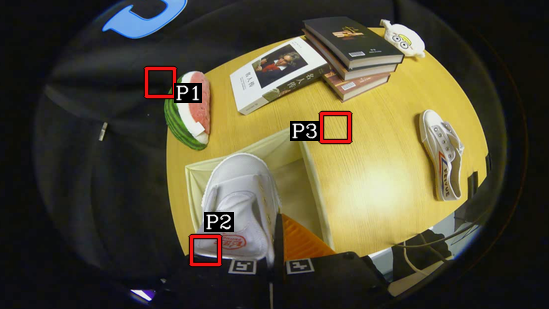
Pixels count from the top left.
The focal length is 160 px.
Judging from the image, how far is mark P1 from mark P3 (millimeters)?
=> 753 millimetres
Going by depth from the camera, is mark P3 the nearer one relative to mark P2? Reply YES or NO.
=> NO
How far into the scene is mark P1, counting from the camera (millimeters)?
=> 541 millimetres
